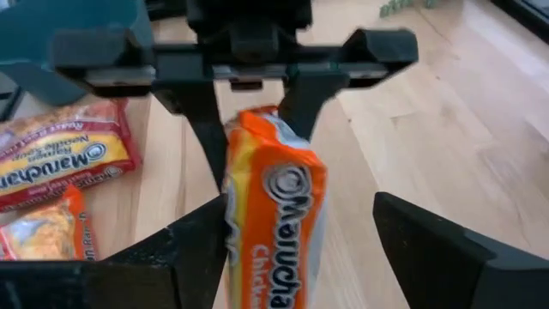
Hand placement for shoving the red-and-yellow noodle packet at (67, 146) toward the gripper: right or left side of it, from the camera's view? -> Left.
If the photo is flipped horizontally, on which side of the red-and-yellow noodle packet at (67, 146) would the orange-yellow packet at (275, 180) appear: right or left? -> Left.
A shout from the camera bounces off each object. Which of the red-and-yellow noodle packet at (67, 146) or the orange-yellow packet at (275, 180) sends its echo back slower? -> The red-and-yellow noodle packet.
